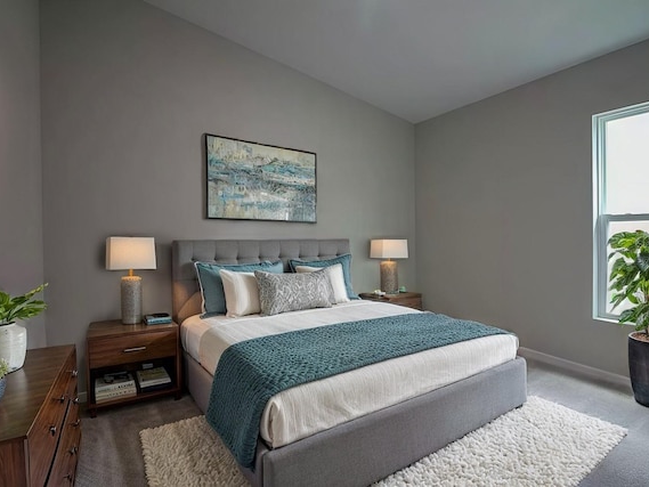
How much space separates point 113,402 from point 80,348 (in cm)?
59

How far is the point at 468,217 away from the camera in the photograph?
4.22 m

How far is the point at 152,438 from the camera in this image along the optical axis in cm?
215

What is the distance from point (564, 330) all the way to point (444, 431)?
215 cm

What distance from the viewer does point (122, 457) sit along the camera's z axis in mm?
1988

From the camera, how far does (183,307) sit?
3.03 metres

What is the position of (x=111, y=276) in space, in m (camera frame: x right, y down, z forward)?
(-1.79, 0.28, 2.87)

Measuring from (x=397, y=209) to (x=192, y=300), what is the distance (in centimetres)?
293

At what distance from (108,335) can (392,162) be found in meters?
3.78

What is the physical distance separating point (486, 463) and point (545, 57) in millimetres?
3340

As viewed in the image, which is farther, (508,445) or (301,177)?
(301,177)

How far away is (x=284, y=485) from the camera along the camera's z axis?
143 centimetres

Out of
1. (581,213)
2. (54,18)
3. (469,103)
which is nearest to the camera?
(54,18)

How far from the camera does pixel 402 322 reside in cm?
255

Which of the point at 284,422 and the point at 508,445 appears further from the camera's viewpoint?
the point at 508,445

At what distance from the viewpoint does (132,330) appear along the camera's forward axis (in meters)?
2.56

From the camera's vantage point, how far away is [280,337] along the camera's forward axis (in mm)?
2157

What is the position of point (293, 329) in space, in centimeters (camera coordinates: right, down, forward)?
(-21, 59, 239)

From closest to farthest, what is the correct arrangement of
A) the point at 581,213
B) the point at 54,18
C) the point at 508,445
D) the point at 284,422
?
the point at 284,422 < the point at 508,445 < the point at 54,18 < the point at 581,213

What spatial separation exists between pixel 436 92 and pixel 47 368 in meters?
4.23

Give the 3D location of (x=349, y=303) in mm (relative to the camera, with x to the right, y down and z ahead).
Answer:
(237, 577, 3313)

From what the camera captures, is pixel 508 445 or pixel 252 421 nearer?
pixel 252 421

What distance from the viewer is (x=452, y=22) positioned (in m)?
2.86
